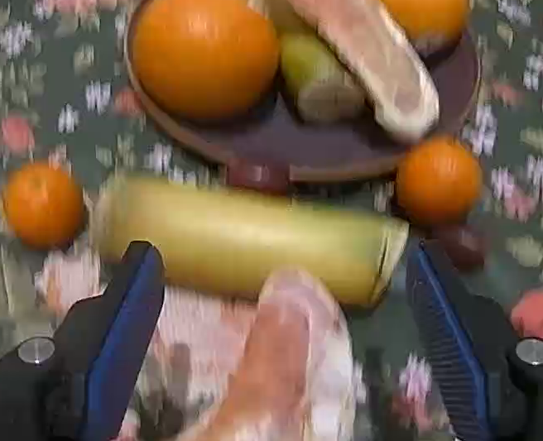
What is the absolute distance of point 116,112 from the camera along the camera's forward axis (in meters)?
0.234

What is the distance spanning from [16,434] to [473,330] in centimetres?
7.7

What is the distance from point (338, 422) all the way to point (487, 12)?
0.924ft

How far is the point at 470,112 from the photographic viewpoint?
0.821 feet

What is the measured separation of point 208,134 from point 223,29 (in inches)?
1.91

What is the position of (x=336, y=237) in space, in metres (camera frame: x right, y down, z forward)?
(0.023, 0.006, 0.180)

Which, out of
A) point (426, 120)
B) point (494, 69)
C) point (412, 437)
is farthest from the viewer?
point (494, 69)

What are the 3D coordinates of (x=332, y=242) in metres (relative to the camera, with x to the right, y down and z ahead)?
(0.021, 0.008, 0.179)

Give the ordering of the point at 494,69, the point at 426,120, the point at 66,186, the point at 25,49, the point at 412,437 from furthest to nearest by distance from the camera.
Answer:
the point at 494,69 > the point at 25,49 > the point at 426,120 > the point at 66,186 > the point at 412,437

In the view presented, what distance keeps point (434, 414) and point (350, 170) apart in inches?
4.16

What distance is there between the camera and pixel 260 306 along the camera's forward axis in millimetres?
170

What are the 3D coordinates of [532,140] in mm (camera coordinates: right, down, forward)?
(138, -38, 241)

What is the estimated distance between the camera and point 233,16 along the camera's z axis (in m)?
0.204

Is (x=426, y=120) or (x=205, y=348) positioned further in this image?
(x=426, y=120)

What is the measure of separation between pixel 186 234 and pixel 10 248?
0.080m

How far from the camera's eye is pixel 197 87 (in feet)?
0.683

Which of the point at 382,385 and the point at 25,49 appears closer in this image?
the point at 382,385

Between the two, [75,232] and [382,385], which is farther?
[75,232]

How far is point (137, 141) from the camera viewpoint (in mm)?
230

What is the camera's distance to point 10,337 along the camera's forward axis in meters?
0.170

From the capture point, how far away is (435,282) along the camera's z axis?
4.03 inches

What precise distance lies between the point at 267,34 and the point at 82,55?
0.108 metres

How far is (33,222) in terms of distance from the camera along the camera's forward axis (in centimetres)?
18.4
